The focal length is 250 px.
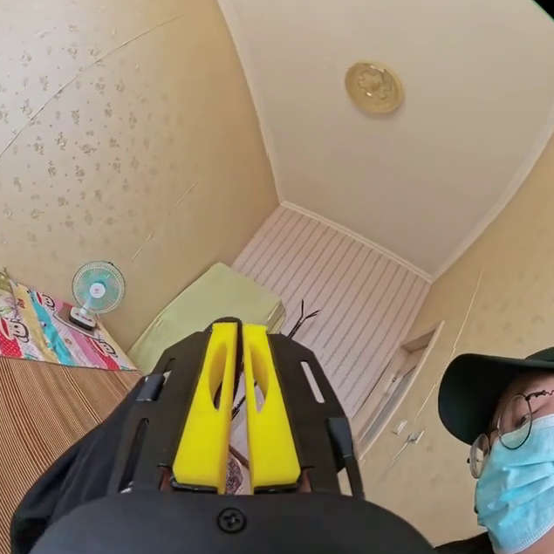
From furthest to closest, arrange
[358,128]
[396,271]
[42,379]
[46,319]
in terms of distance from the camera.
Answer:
[396,271], [358,128], [46,319], [42,379]

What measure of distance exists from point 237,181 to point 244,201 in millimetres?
288

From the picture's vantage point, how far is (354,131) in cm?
199.2

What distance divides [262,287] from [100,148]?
194.1 cm

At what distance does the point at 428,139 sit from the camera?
160.8cm

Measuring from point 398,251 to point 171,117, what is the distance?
2728 millimetres

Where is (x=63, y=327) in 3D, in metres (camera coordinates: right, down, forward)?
(-1.273, 0.244, 1.096)

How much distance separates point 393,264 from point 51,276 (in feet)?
11.21

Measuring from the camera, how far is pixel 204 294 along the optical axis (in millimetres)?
2521

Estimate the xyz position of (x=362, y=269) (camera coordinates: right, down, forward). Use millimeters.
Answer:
(1034, -119, 2933)

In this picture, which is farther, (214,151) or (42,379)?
(214,151)

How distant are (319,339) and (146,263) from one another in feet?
6.27

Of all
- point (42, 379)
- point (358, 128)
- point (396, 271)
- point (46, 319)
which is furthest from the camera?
point (396, 271)

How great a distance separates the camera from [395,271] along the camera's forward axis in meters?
2.89

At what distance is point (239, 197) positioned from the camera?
2.71m

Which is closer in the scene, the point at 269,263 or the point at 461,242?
the point at 461,242

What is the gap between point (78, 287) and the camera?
1282 millimetres

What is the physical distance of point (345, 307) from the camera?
8.971 ft

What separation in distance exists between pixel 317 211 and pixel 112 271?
102.22 inches

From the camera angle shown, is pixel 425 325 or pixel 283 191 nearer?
pixel 425 325

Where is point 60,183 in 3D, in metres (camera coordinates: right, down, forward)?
(-1.274, -0.654, 1.100)

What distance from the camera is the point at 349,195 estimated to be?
2.70 metres

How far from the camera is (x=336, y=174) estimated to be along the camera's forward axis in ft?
8.42
